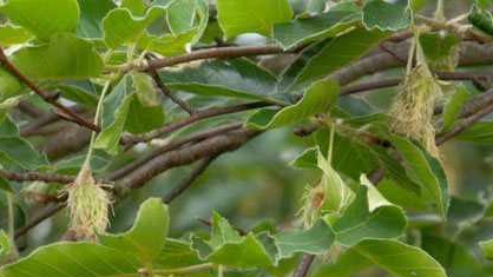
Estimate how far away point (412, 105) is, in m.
0.83
